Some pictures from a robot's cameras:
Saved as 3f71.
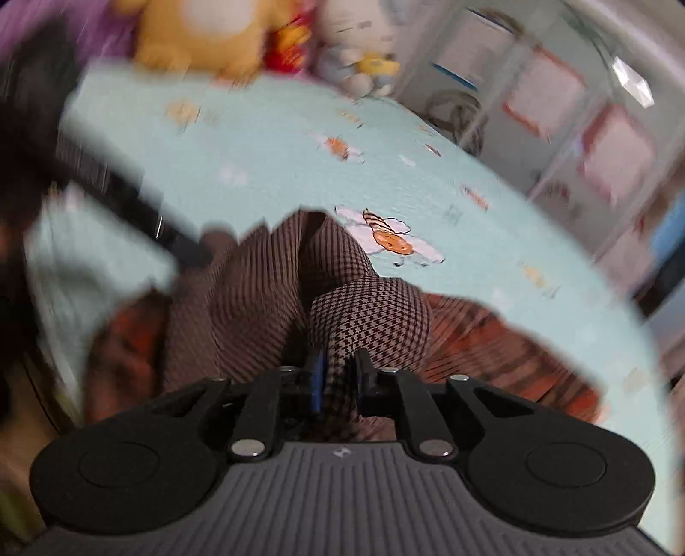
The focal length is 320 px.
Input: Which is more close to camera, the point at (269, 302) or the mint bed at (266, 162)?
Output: the point at (269, 302)
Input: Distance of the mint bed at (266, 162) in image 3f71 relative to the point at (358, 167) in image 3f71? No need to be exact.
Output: ~9 inches
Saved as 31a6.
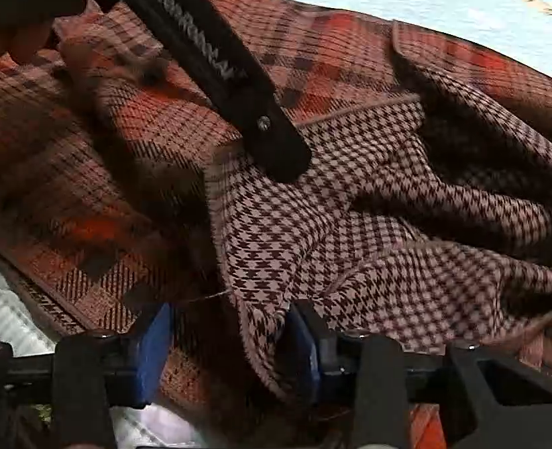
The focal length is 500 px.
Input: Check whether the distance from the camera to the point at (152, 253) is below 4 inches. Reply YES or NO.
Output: NO
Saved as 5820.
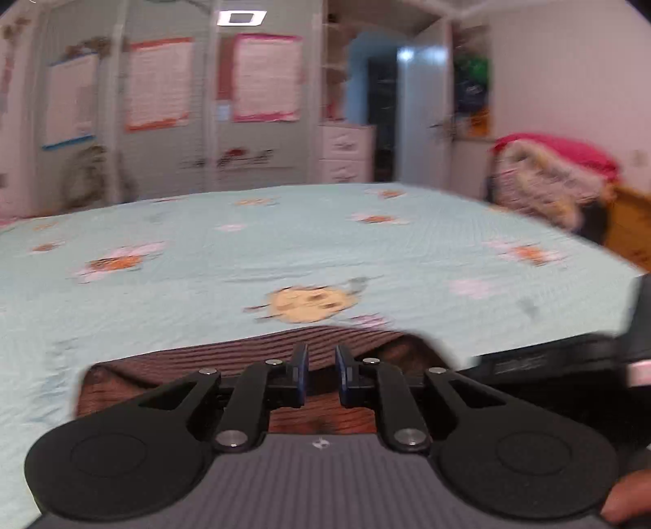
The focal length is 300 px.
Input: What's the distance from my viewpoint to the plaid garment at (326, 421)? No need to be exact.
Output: ~6 inches
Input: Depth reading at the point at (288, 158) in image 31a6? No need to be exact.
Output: ~8 inches
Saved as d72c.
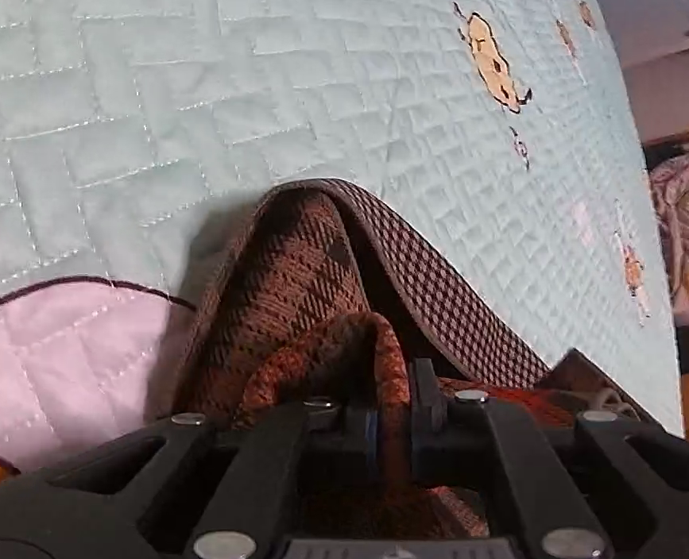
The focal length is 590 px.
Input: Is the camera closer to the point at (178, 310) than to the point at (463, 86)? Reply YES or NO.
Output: YES
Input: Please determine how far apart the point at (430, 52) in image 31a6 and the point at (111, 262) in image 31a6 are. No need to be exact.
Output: ~9 inches
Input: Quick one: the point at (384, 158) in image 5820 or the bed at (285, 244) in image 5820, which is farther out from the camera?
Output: the point at (384, 158) in image 5820
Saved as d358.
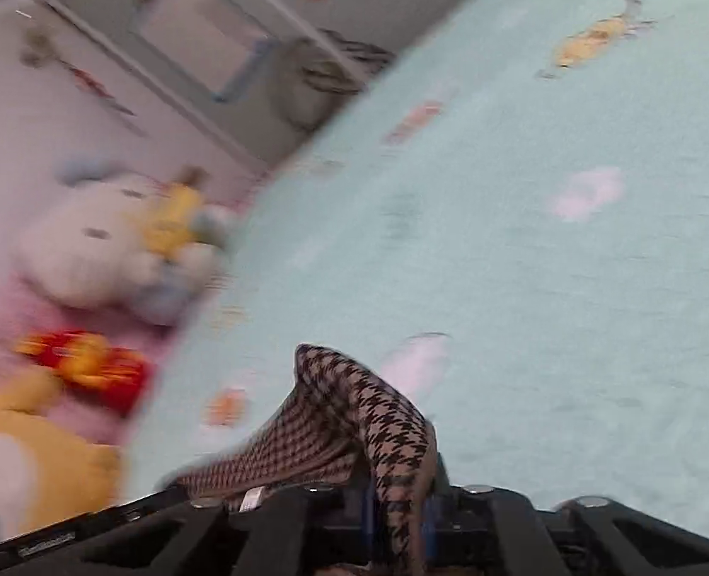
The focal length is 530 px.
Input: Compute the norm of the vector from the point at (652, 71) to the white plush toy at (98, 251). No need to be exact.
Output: ~49 inches
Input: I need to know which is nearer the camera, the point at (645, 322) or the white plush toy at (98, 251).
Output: the point at (645, 322)
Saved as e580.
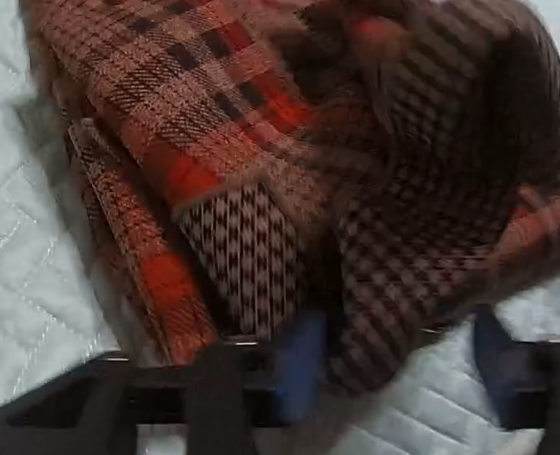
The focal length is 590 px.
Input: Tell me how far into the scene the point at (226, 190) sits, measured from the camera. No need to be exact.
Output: ~8 inches
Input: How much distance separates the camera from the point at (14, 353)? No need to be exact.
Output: ~7 inches
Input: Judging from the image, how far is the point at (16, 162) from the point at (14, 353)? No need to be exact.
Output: ~3 inches
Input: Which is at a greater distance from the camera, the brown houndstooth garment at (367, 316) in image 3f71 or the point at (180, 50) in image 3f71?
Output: the point at (180, 50) in image 3f71
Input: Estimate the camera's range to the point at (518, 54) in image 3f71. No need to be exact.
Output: ~65 inches
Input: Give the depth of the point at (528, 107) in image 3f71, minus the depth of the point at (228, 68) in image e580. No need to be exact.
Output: 61 inches
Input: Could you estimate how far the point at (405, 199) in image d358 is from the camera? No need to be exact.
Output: ~21 inches
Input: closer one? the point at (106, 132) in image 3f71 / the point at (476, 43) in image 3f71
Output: the point at (106, 132) in image 3f71
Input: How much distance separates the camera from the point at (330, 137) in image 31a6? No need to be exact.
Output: ~9 inches
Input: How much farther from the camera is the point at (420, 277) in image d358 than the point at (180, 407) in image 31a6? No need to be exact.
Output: 9 inches
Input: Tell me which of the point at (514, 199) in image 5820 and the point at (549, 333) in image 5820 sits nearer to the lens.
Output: the point at (549, 333) in image 5820
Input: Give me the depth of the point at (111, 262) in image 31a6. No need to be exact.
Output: ~7 inches
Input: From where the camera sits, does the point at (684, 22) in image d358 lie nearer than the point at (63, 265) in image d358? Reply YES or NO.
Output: YES
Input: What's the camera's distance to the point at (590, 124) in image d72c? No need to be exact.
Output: ~27 inches
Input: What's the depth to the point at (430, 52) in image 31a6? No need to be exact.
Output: ~12 inches
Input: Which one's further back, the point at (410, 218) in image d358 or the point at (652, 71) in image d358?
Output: the point at (410, 218) in image d358
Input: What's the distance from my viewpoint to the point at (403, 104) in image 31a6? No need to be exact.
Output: ~10 inches
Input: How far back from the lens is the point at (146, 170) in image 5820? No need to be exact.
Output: ~63 inches
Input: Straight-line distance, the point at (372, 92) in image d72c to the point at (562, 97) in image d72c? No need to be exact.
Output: ~17 inches
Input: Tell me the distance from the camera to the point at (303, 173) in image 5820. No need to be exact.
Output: ~77 inches
